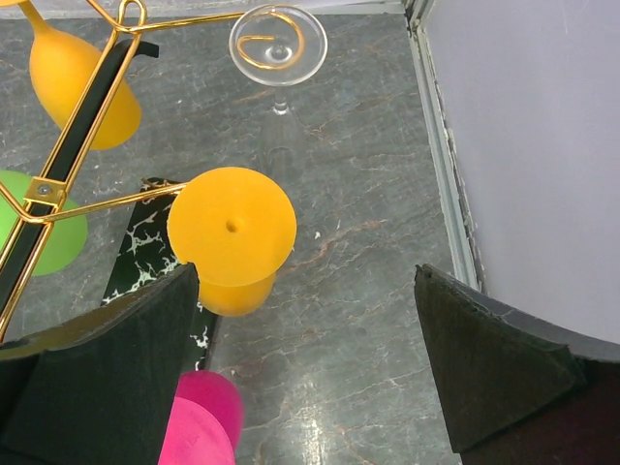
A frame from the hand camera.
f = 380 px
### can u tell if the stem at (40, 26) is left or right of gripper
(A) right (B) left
(B) left

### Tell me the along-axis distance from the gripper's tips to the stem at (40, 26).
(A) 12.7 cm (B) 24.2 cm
(B) 24.2 cm

